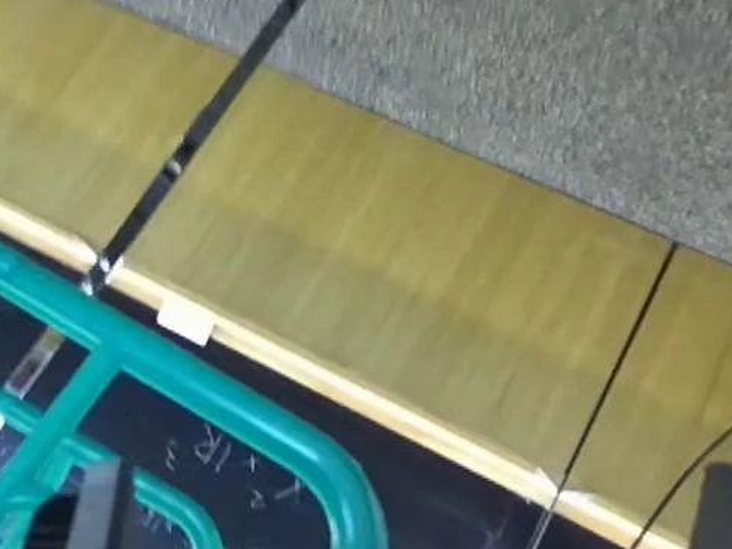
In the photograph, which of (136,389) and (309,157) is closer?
(136,389)

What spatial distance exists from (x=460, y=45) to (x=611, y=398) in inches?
30.33

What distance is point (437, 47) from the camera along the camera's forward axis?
2192mm

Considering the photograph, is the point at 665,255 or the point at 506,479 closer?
the point at 506,479

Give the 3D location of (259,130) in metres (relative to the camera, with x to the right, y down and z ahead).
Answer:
(-0.252, -0.332, 2.413)

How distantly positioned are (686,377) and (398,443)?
1.951ft

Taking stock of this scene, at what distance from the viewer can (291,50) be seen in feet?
7.89

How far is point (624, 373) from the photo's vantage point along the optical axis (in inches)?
85.60

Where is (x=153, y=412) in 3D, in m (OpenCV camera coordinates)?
(-0.438, 0.284, 2.063)

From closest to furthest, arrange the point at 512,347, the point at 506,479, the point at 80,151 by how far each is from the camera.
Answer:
the point at 506,479 → the point at 512,347 → the point at 80,151

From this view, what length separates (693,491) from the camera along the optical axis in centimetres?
205.1

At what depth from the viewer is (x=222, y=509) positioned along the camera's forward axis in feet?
6.47

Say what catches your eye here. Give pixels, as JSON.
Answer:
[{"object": "green hanger", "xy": [366, 521]}]

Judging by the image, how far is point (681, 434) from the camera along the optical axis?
2.11 meters

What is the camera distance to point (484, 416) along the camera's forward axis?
82.57 inches

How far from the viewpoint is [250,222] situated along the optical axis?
7.522 feet

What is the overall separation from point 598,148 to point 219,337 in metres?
0.86

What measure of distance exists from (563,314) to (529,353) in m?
0.12
